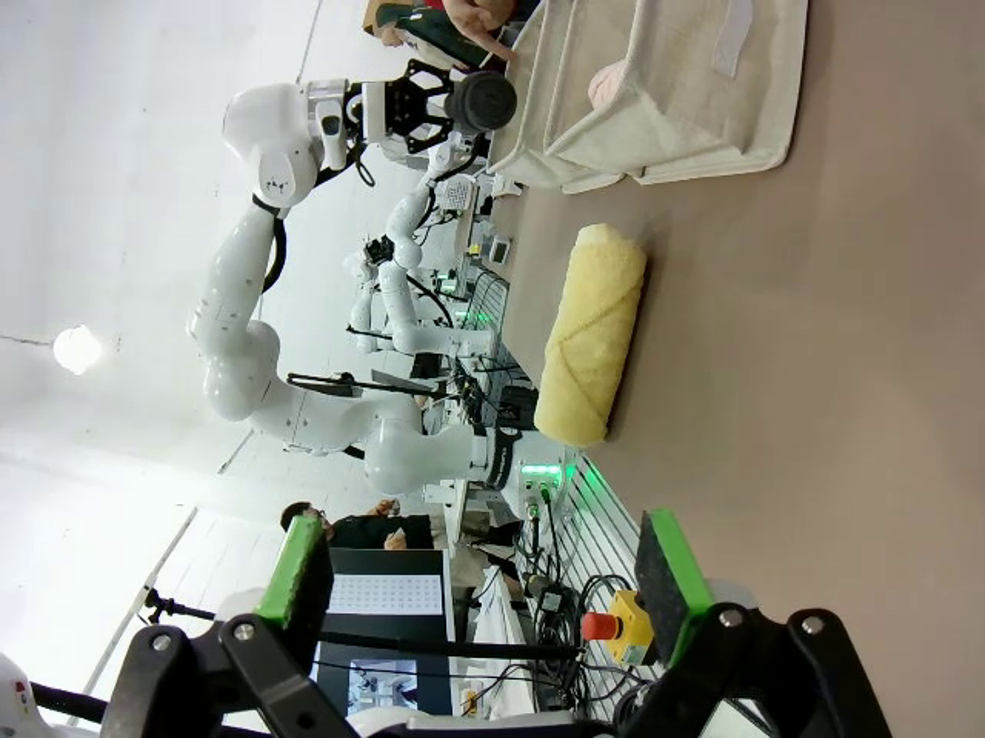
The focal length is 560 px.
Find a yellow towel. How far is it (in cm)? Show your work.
Location: (593, 331)
Edges: (563, 443), (616, 231)
Apparent span = √((616 - 563)² + (443 - 231)²) = 219 px
Real span ≈ 22.7 cm
Distance = focal length × real span / apparent span = 560 × 22.7 / 219 = 58.0 cm
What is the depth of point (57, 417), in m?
3.881
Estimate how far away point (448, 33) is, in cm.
327.6
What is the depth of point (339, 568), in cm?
142.0
